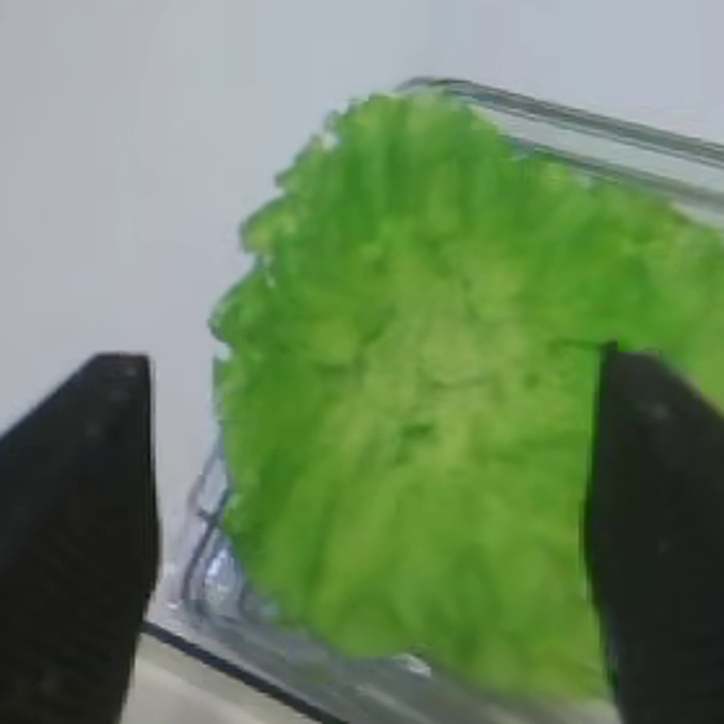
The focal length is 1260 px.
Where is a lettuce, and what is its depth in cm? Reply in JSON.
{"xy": [489, 382], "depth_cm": 28.5}
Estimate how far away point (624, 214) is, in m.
0.299
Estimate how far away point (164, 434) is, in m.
0.370
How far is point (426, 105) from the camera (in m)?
0.287
